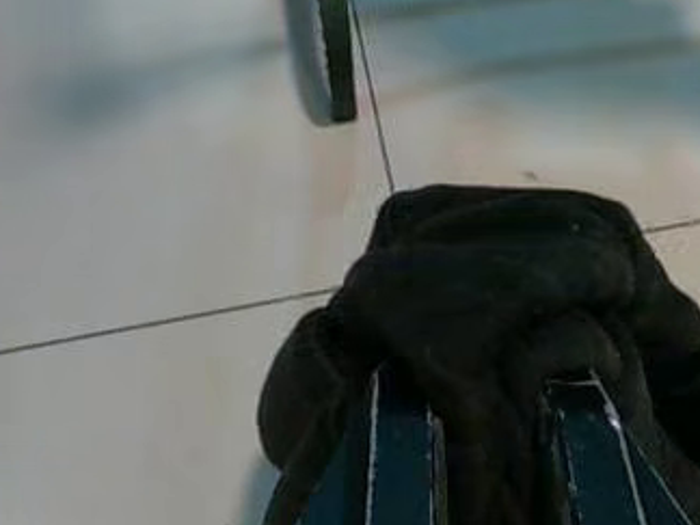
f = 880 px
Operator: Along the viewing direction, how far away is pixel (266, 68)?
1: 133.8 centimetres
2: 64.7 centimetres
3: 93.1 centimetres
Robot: 3
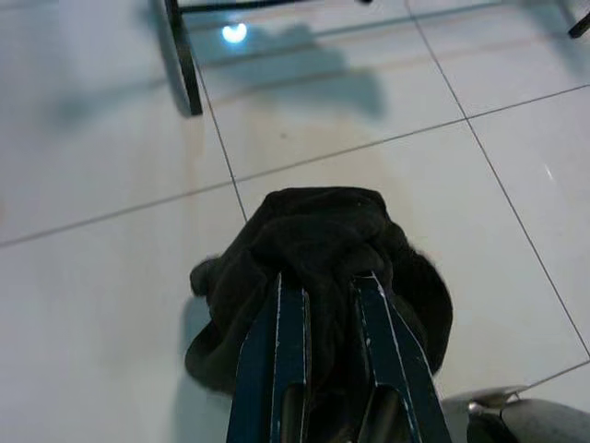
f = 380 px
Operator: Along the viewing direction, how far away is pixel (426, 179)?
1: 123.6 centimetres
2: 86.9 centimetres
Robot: 2
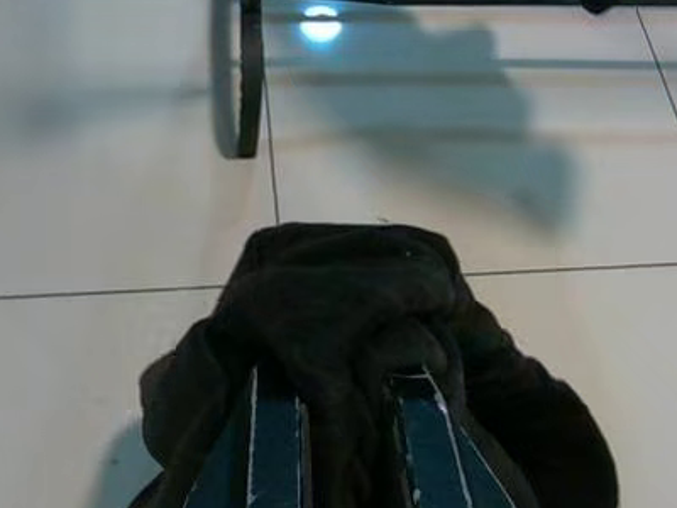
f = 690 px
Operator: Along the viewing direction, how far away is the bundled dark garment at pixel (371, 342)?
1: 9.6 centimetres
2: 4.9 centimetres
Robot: 1
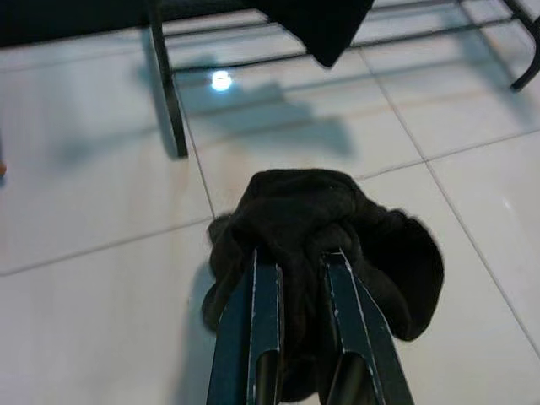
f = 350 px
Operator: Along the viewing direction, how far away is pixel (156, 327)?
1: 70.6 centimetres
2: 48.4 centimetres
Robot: 1
